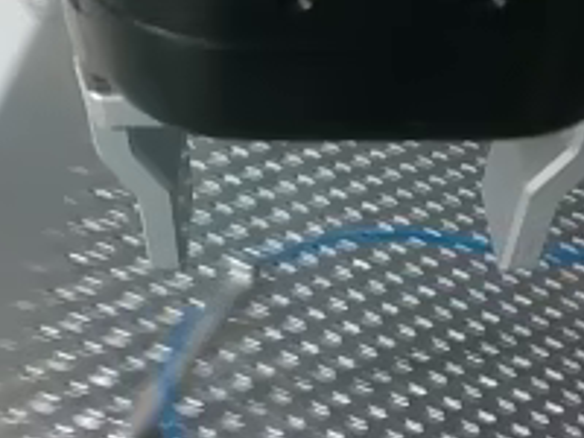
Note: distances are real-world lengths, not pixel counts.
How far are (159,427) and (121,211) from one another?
4.35 inches

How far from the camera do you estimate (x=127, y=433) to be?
0.38 meters

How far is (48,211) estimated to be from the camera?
16.62 inches

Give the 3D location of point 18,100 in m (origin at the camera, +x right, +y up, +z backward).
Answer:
(-0.138, 0.060, -0.447)

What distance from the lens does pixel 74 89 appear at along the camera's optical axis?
0.46m

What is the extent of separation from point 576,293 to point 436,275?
0.10 m

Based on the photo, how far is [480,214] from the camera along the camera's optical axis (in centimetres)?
53.3

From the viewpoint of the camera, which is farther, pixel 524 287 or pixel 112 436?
pixel 524 287

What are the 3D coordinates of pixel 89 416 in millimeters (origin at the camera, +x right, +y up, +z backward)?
(-88, -85, -382)

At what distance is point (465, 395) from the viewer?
466 millimetres

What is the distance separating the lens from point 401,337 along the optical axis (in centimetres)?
46.9

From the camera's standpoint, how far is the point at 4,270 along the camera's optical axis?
39.9cm

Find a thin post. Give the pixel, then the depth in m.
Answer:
[185, 346], 0.303 m

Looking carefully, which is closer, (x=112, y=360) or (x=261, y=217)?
(x=112, y=360)

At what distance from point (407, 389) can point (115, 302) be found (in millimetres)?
154

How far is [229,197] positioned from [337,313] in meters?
0.08

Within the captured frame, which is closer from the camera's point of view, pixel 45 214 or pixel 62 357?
pixel 62 357

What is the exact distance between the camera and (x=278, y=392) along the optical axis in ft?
1.39
